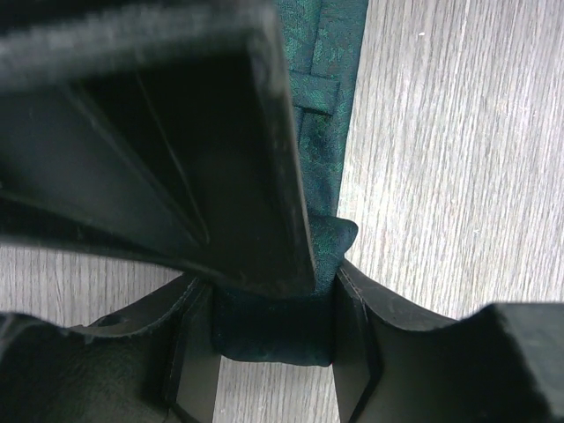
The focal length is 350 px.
Work out how far left or right the teal fabric at <256, 328> is from the claw. In millimeters, please. -> 6 mm to the left
